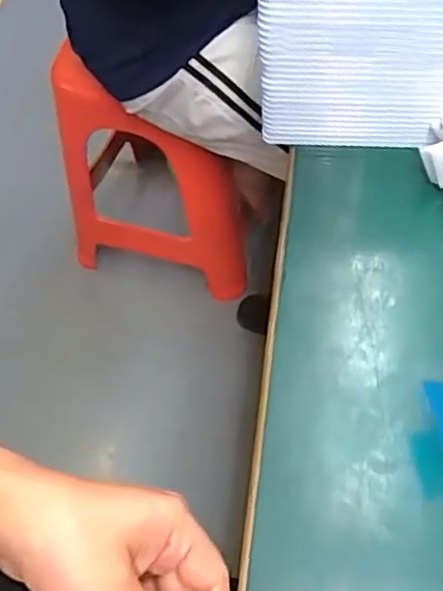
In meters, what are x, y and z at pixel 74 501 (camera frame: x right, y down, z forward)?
(-0.065, 0.093, 0.318)

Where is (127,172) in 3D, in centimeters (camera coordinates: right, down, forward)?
(-21.3, -29.5, 150.1)

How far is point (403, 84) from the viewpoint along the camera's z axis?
45.4 cm

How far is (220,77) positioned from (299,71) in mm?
373

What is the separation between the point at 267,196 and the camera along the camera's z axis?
4.133 ft

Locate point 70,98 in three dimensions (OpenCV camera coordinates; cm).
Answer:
(-23.5, -31.8, 101.9)

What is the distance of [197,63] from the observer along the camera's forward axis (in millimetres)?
812

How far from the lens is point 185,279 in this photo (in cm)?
135.6

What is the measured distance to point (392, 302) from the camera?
0.427m

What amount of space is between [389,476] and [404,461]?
0.044 feet

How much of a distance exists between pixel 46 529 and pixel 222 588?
0.303ft

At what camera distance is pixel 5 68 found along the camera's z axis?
177.3 centimetres

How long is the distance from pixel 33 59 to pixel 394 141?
1567 mm

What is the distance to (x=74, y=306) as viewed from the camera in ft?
4.709

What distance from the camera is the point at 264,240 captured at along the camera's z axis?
1278mm

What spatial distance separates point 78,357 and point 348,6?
113.2 centimetres

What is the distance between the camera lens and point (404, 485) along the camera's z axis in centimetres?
36.8

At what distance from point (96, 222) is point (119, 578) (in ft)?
3.264
